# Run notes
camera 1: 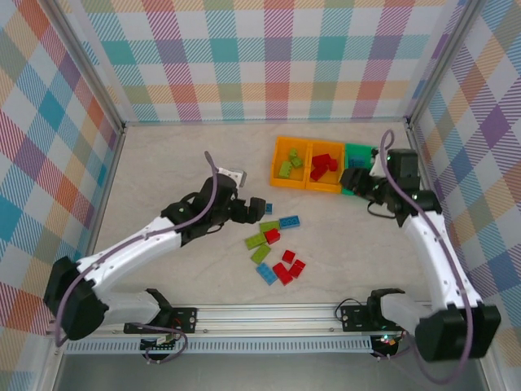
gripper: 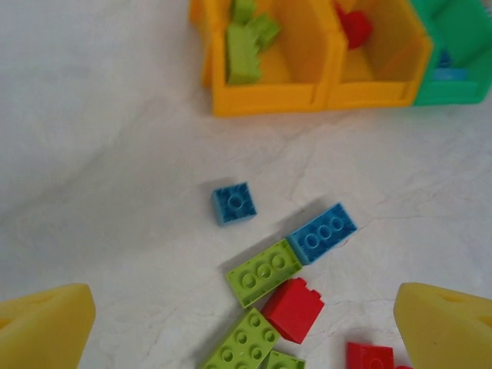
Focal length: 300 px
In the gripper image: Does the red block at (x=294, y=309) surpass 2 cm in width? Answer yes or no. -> yes
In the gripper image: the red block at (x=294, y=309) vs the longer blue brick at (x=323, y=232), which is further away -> the longer blue brick
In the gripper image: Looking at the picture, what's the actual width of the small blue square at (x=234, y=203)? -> 3.5 cm
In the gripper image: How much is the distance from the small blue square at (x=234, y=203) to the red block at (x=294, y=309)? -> 10.1 cm
